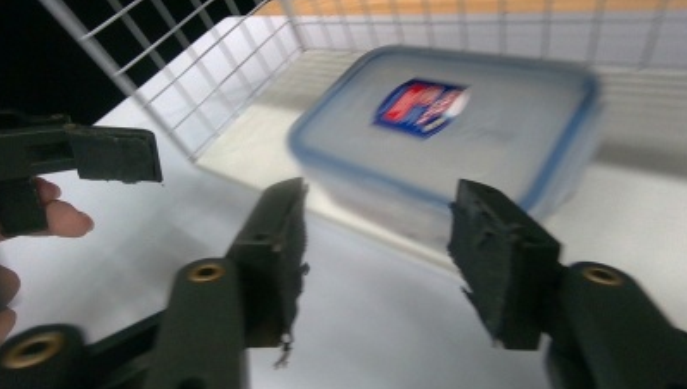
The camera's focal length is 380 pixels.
[INFO] real distance the spot at pixel [520, 286] to the spot at pixel [352, 381]: 12.2 cm.
[INFO] the spot at pixel [520, 286] depth value: 7.0 cm.
[INFO] the spot at pixel [45, 133] or the spot at pixel [402, 257] in front: The spot at pixel [45, 133].
[INFO] the spot at pixel [624, 162] camera distance: 17.7 cm.
[INFO] the spot at pixel [12, 152] distance from lens: 15.4 cm.
[INFO] dist the spot at pixel [624, 162] to the spot at pixel [45, 133]: 26.1 cm.
[INFO] distance camera to the spot at pixel [352, 381]: 16.9 cm.
